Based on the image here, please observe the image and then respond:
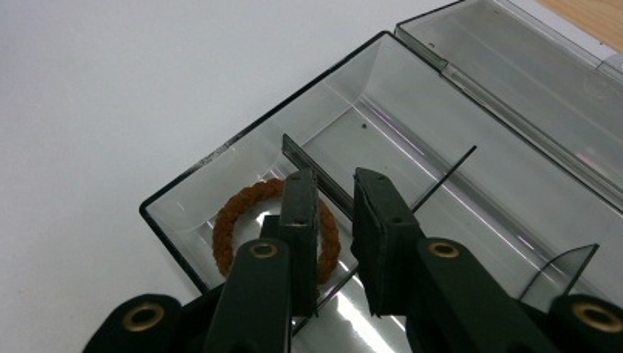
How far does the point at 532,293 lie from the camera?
14.3 cm

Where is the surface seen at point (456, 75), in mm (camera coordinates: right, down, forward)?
(60, -42, 138)

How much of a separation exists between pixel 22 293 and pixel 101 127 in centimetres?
8.0

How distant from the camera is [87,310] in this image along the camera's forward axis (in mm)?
132

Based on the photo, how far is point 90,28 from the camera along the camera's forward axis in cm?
19.3

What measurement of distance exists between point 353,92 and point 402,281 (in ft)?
0.37

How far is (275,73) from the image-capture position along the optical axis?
0.616ft

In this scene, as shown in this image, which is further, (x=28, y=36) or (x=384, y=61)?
(x=28, y=36)

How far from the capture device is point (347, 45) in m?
0.20

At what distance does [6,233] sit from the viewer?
0.14m

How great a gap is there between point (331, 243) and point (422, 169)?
0.223 feet

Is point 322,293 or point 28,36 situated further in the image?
point 28,36

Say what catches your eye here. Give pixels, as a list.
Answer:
- brown braided ring (231,219)

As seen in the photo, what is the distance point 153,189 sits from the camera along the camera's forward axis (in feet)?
0.51

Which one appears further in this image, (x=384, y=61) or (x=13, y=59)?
(x=13, y=59)

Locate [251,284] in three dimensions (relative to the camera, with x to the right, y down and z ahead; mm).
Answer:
(-11, 19, 59)

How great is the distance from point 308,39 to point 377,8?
54 millimetres

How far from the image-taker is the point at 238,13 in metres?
0.21
